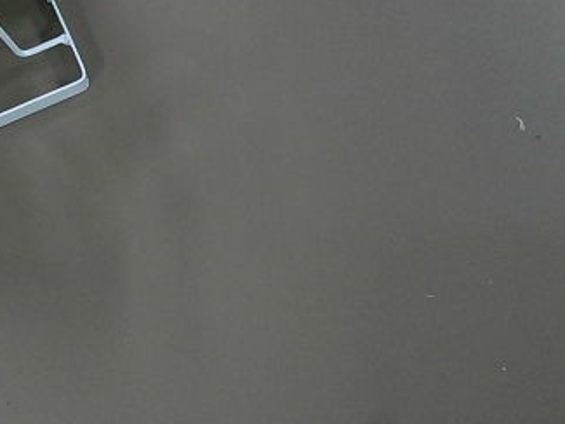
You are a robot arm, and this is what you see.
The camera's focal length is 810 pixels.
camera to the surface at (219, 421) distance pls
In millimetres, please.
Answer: Approx. 397 millimetres
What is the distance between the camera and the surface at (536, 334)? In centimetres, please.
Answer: Approx. 42.3 centimetres
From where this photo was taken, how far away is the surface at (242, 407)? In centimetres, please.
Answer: Approx. 40.0 centimetres
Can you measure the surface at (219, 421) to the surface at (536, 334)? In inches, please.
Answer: Approx. 6.4 inches
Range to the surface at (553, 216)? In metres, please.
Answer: Approx. 0.436 metres
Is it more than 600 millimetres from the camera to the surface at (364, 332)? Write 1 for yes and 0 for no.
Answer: 0
